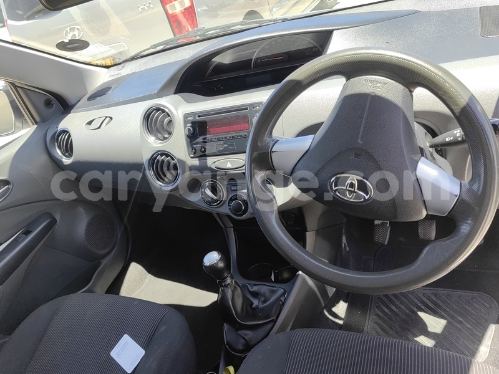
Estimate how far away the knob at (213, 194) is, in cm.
86.5
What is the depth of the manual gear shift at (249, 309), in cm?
83.2
